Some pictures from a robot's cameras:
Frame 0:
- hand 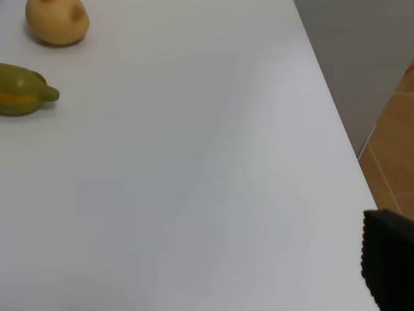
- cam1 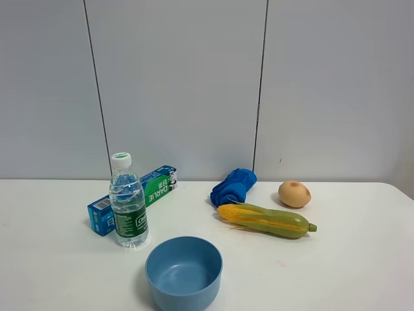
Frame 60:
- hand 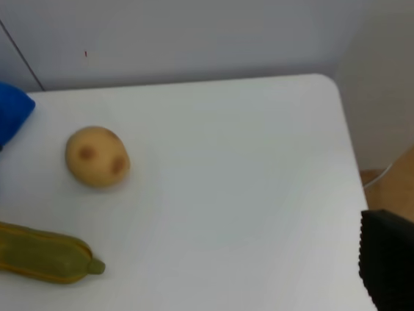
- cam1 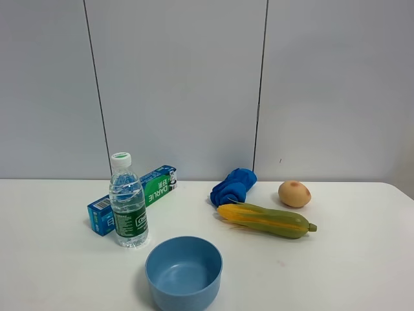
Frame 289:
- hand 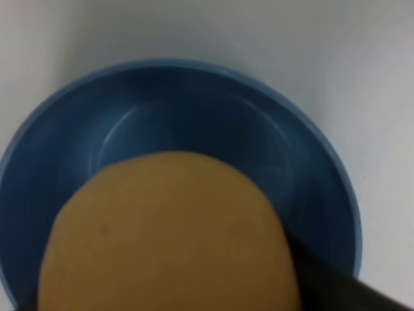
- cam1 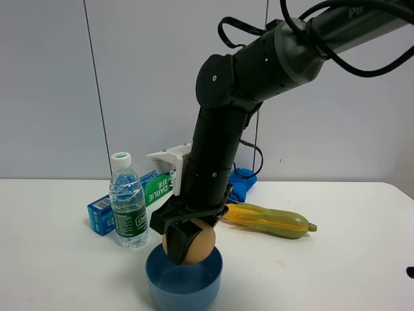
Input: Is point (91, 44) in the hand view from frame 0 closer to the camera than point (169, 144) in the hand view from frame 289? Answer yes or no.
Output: No.
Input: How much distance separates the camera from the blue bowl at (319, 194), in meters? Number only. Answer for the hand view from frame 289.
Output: 0.195
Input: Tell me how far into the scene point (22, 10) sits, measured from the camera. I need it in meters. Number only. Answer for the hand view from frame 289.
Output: 0.220
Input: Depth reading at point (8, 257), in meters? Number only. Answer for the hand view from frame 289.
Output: 0.191
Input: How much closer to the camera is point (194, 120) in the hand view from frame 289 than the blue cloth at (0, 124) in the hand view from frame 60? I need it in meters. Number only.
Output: 0.347
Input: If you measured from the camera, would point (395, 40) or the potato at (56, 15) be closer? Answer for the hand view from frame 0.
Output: potato at (56, 15)
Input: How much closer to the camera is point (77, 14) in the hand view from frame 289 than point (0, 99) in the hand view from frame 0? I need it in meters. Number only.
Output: 0.218
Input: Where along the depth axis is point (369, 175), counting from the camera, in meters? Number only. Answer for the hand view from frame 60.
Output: 1.244
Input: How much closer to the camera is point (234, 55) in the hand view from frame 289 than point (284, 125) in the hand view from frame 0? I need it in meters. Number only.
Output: 0.248
